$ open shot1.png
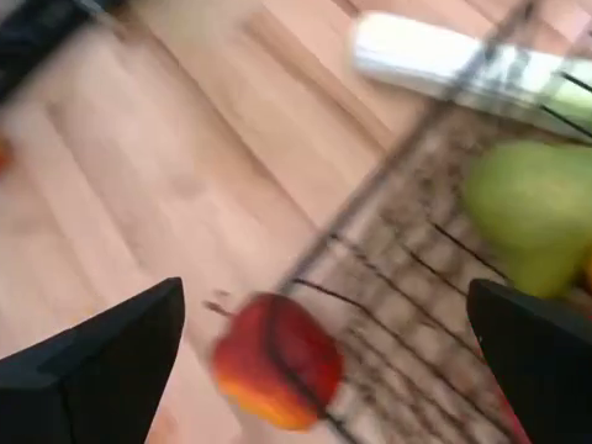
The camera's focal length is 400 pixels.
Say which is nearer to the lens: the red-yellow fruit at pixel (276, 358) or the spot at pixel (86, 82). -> the red-yellow fruit at pixel (276, 358)
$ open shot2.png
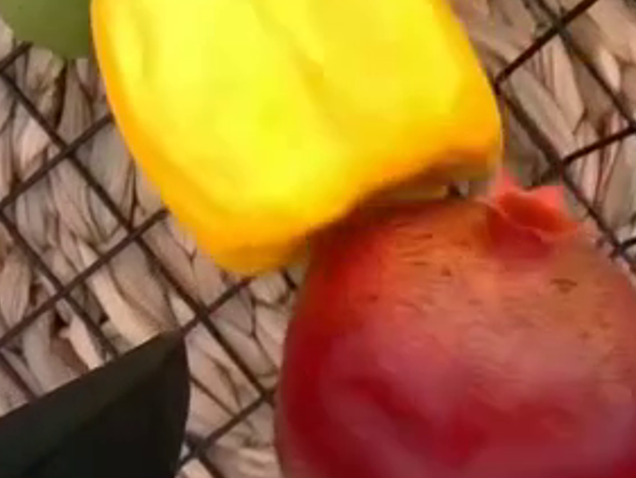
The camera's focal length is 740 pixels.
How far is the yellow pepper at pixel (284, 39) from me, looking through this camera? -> 118mm
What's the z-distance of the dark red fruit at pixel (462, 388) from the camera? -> 110mm
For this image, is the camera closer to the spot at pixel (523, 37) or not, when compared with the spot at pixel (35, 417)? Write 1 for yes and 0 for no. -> 0
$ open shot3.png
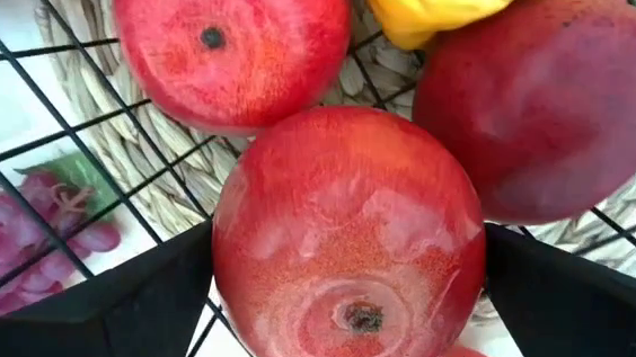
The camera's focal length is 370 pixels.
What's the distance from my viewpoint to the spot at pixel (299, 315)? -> 81mm
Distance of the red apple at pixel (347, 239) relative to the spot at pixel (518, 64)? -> 72mm
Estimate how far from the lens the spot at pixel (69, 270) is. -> 196mm
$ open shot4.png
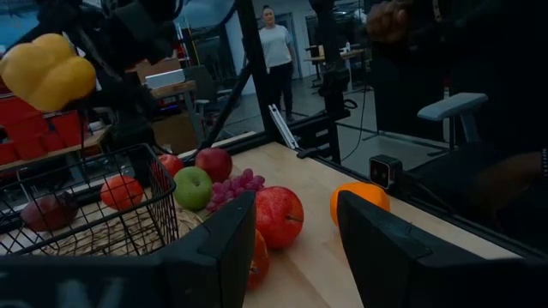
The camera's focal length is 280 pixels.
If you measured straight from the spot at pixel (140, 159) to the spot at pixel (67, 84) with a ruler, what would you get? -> 366mm
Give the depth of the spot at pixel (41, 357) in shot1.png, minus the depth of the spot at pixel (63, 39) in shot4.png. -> -266mm
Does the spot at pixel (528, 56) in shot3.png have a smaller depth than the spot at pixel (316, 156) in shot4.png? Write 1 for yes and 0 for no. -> 1
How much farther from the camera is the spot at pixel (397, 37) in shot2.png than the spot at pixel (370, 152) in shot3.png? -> 35mm
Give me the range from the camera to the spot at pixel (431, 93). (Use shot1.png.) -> 291mm
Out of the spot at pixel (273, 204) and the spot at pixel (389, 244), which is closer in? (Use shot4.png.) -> the spot at pixel (389, 244)
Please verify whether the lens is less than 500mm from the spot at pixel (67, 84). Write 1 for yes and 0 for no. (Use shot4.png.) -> 1
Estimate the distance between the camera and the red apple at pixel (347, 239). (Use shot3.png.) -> 77mm
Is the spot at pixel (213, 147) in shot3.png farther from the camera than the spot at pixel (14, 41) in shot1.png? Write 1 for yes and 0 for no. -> 0
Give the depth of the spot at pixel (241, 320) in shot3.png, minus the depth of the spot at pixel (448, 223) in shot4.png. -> -271mm
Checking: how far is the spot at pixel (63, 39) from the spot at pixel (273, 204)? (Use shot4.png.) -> 321mm
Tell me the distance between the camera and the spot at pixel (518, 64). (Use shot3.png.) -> 102mm
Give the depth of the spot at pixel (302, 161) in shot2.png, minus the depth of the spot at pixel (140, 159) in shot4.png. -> -543mm
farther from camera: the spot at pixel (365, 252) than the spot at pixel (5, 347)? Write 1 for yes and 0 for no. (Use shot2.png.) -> 0
